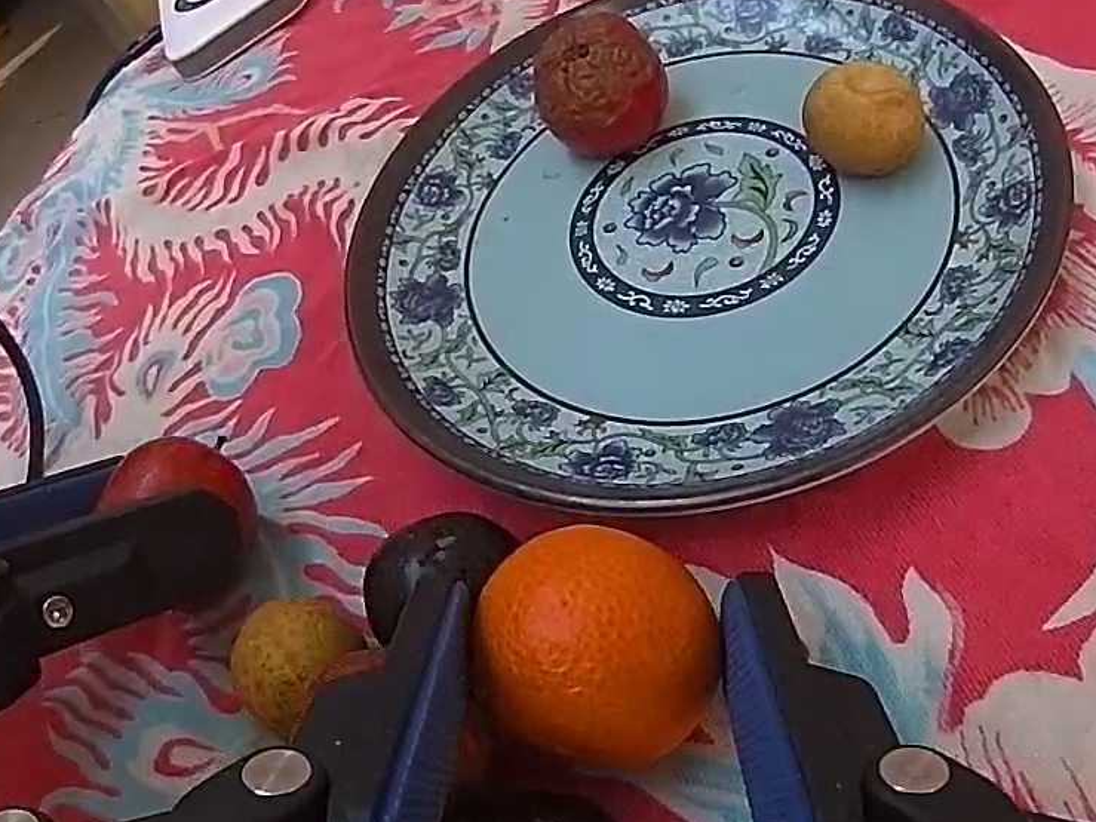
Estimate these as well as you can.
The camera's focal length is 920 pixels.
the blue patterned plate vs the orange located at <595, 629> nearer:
the orange
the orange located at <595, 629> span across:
3 cm
